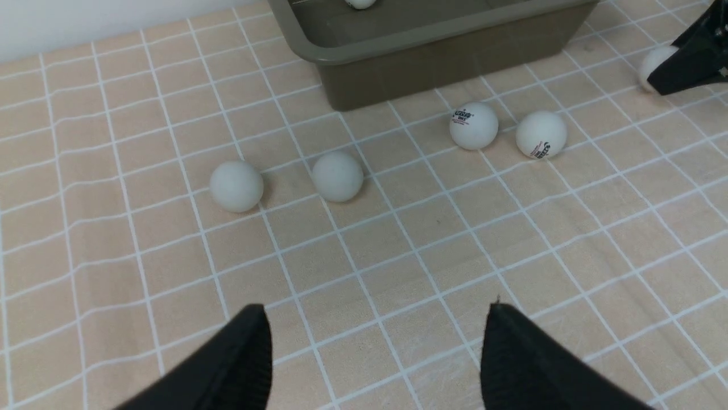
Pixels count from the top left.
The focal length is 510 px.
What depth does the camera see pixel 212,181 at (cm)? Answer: That's 38.0 cm.
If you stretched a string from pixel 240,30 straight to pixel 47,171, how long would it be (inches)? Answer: It's about 8.8 in.
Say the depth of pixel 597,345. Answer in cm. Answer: Maybe 34.6 cm.
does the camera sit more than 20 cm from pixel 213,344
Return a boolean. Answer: False
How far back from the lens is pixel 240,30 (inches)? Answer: Its depth is about 20.5 in.
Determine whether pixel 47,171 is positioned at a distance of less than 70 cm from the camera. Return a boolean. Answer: True
